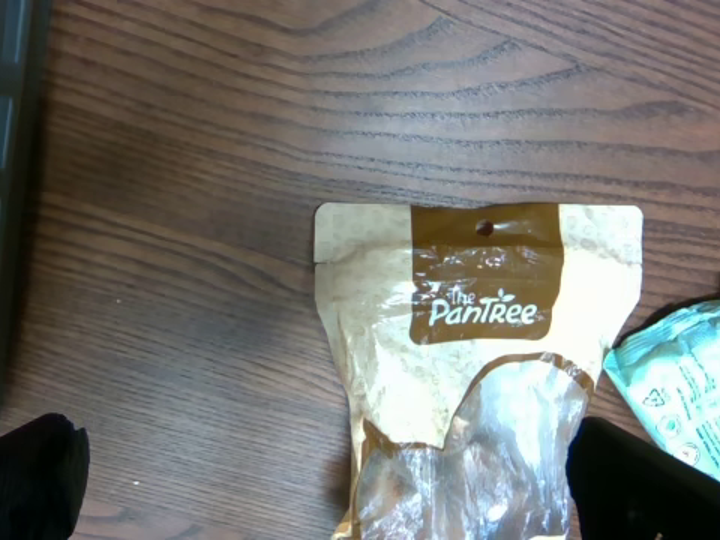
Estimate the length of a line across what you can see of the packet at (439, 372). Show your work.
Real span ~ 12.9 cm
Edge pixels: (339, 372), (599, 372)
Span in pixels = 599 - 339 = 260 px
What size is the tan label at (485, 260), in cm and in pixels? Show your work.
Real span ~ 5.9 cm
Edge pixels: (484, 208), (487, 337)
Span in pixels = sqrt((487 - 484)**2 + (337 - 208)**2) = 129 px
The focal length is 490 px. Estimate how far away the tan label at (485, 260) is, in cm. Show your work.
Depth = focal length * real span / span in pixels = 490 * 5.9 / 129 = 22.4 cm
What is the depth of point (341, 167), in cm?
22.0
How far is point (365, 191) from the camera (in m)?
0.224
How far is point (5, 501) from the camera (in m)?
0.073
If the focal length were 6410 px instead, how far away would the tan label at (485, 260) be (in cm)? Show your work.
Depth = focal length * real span / span in pixels = 6410 * 5.9 / 129 = 293.2 cm
